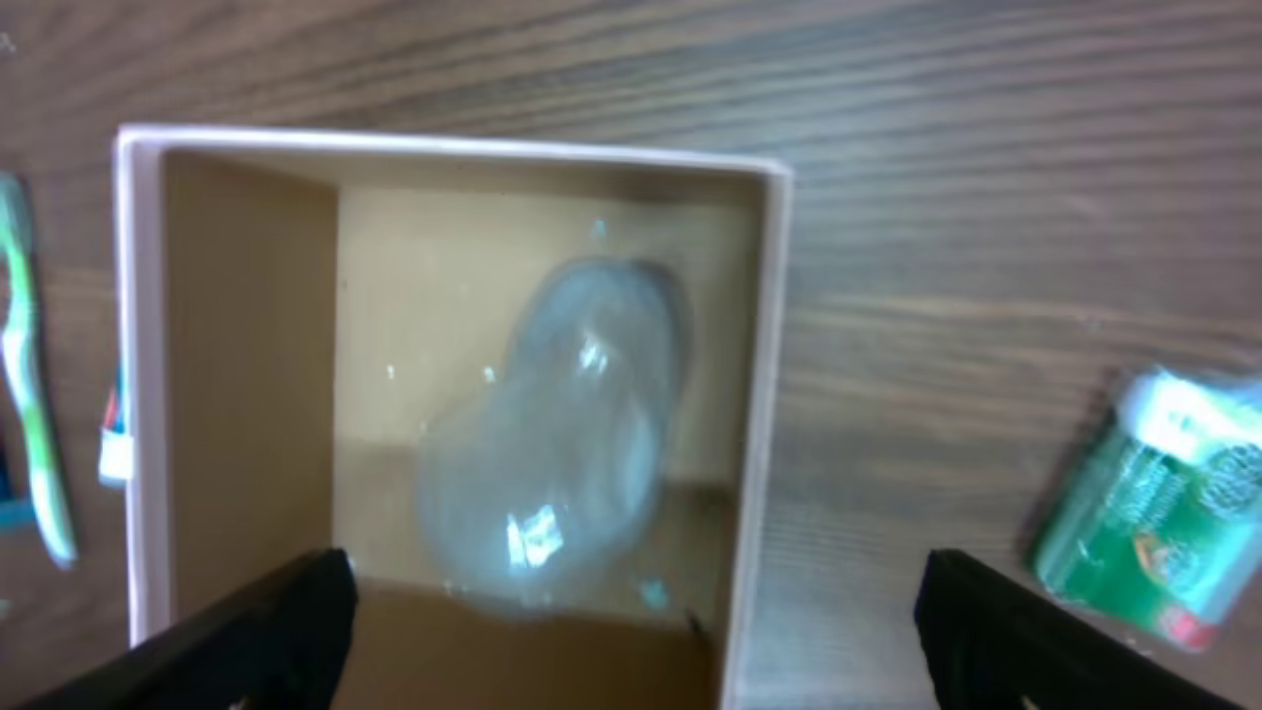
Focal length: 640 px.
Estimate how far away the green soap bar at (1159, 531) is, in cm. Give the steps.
True size ≈ 9.0 cm
Edge pixels: (1116, 616), (1235, 387)
Size in the image = √((1235 - 1116)² + (616 - 387)²) = 258 px
Depth = focal length · true size / size in the image = 640 · 9.0 / 258 = 22.3 cm
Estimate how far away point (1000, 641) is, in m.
0.072
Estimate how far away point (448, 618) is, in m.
0.279
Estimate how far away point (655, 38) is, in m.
0.254
